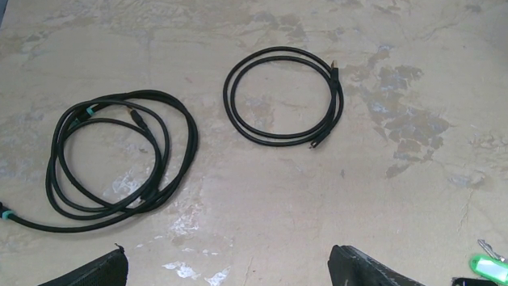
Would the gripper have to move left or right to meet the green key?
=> right
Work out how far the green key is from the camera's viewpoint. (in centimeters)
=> 37.5
